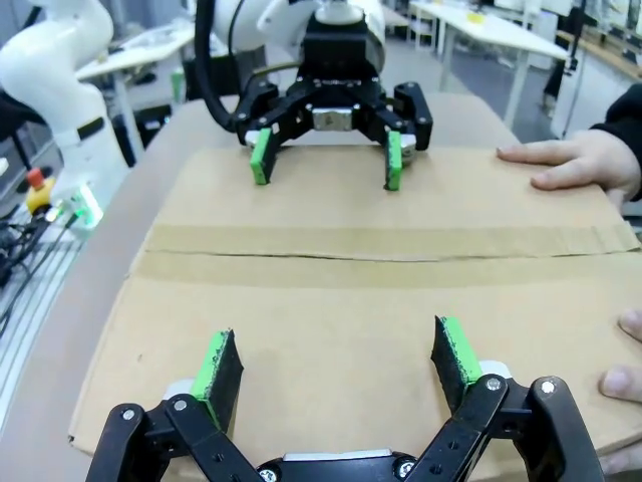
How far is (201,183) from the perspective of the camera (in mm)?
252

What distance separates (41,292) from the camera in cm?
48.7

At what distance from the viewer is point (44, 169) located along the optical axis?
223.3 centimetres

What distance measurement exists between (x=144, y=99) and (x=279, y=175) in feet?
10.967

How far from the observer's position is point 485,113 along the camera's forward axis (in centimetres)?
58.7

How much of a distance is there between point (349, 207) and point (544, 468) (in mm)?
185

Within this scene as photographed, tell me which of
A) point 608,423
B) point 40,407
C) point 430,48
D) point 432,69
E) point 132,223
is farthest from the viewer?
point 430,48

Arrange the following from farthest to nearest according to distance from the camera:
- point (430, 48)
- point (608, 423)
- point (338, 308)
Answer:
point (430, 48) → point (338, 308) → point (608, 423)

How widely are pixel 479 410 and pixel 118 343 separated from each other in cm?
15.3

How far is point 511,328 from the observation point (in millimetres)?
148

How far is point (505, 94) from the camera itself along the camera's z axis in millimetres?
2940

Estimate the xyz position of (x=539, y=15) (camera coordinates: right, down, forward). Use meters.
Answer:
(2.820, -3.030, 3.422)

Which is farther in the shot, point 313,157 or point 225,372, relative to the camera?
point 313,157

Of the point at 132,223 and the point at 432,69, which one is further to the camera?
the point at 432,69

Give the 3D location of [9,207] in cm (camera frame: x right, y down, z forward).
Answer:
(-224.5, -30.3, 192.0)

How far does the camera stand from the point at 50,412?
22.1 cm

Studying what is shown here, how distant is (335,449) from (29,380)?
0.993 feet

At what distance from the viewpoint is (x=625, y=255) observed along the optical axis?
0.174 metres

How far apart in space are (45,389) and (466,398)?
328 mm

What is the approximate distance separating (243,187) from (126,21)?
15.529 ft

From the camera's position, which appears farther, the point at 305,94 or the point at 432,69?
the point at 432,69

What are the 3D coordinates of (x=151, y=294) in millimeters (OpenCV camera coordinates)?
(-86, 23, 172)

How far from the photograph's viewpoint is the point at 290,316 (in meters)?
0.170
